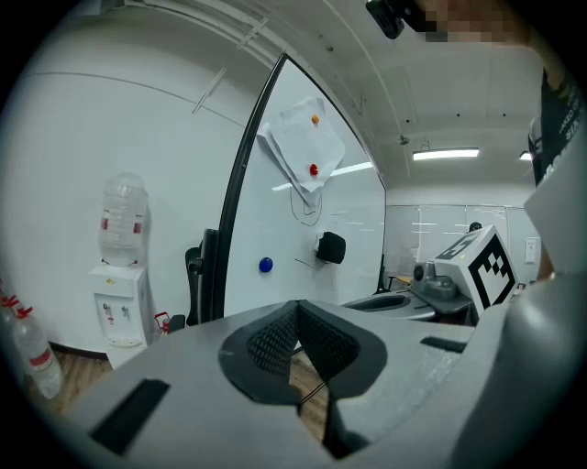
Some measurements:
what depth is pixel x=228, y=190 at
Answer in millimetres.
203 millimetres
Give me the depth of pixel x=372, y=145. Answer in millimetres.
2288 millimetres
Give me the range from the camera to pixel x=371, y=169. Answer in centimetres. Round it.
77 centimetres
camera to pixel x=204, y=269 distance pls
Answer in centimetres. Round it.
17 centimetres
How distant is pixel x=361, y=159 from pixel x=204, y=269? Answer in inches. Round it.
31 inches
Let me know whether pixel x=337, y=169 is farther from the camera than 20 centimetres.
Yes
